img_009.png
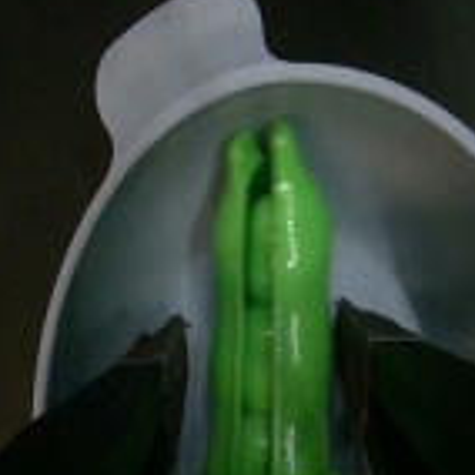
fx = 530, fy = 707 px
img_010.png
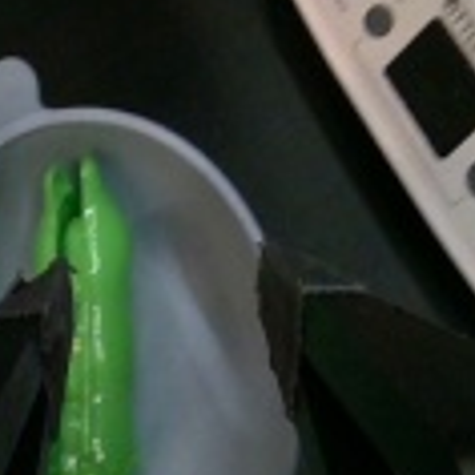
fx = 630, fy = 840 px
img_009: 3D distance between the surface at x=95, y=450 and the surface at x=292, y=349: 55 millimetres.
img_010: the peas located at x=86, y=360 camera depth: 184 millimetres.
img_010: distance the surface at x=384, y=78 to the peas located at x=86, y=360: 112 millimetres.
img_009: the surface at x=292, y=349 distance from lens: 123 millimetres.
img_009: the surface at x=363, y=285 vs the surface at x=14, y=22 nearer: The surface at x=363, y=285.
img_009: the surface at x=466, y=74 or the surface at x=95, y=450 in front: The surface at x=95, y=450.
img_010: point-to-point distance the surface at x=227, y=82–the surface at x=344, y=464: 132 millimetres.
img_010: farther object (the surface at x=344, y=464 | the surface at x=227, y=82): The surface at x=227, y=82.
